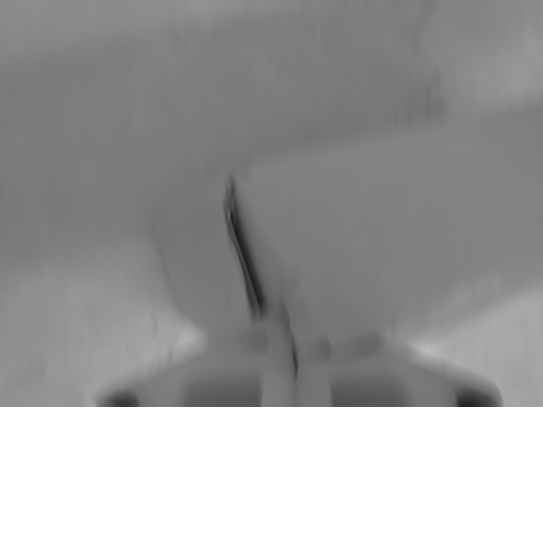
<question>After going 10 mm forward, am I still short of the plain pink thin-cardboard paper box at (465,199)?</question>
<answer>yes</answer>
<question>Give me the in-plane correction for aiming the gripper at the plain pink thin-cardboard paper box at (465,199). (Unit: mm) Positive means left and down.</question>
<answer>[-36, -18]</answer>
